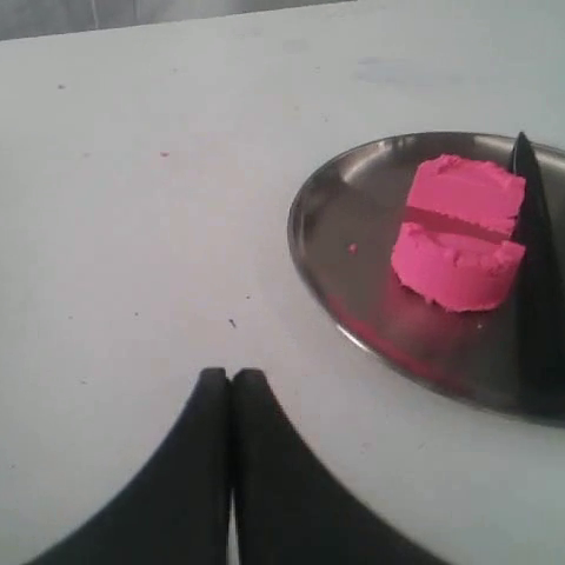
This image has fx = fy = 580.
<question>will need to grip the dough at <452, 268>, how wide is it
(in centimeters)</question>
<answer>My estimate is 4.3 centimeters.</answer>
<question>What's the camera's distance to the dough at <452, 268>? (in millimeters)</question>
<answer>Depth: 314 millimeters.</answer>
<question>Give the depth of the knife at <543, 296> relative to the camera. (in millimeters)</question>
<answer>Its depth is about 336 millimeters.</answer>
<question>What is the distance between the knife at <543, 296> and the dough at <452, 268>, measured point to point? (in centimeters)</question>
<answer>Just about 6.6 centimeters.</answer>
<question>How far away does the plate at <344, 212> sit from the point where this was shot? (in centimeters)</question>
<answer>Around 39.2 centimeters.</answer>
